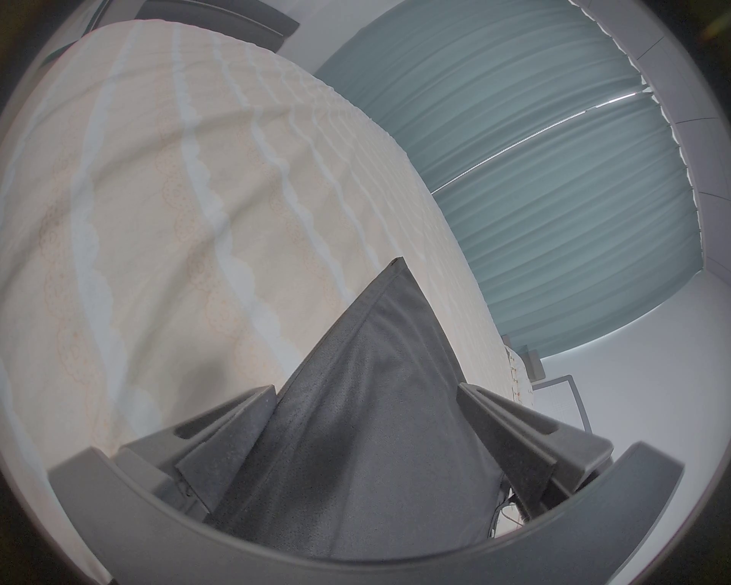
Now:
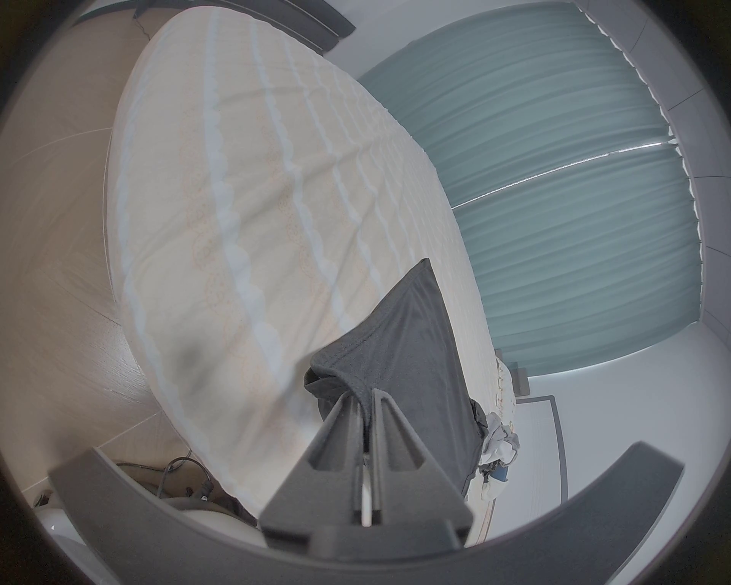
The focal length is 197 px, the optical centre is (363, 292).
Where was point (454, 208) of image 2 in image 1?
[434, 192]
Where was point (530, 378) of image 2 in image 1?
[543, 360]
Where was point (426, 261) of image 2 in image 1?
[399, 260]
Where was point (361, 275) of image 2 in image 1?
[226, 337]
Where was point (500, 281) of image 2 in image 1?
[496, 263]
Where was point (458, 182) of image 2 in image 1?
[436, 163]
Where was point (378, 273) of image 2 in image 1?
[280, 317]
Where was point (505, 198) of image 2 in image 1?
[488, 173]
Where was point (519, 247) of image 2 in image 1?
[511, 223]
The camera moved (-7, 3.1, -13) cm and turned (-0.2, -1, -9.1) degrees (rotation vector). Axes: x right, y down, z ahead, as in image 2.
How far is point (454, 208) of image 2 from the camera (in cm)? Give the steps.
Same point in image 1: (434, 192)
Lens distortion: too large to triangulate
Depth by eye ~ 145.1 cm
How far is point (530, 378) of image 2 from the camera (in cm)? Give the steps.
Same point in image 1: (543, 360)
Lens distortion: too large to triangulate
Depth by eye ~ 151.8 cm
